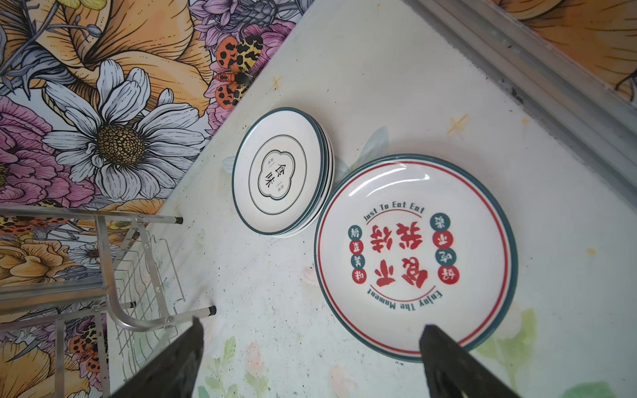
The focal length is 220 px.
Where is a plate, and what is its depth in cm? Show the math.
Location: (416, 256)
Opposite edges: (318, 276), (512, 235)
Size in pixels = sqrt((512 - 318)^2 + (276 - 235)^2) = 198 px
Real size ≈ 19.7 cm
Depth = focal length * real size / size in pixels = 220 * 19.7 / 198 = 21.9 cm
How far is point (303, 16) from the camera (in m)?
0.387
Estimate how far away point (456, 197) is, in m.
0.220
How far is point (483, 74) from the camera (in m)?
0.232
